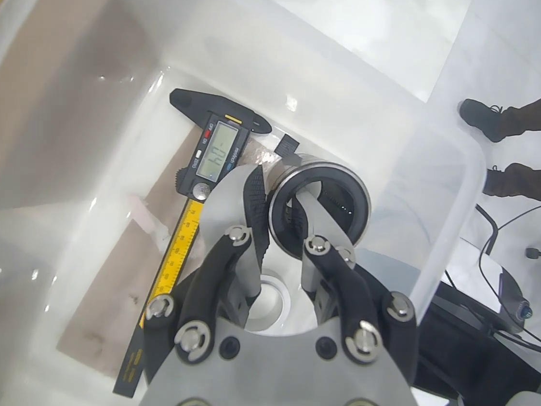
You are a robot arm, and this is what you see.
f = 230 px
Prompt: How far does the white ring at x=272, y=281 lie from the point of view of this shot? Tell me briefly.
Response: Close to 0.179 m.

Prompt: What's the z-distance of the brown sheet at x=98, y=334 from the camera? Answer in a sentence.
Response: I'd say 0.164 m.

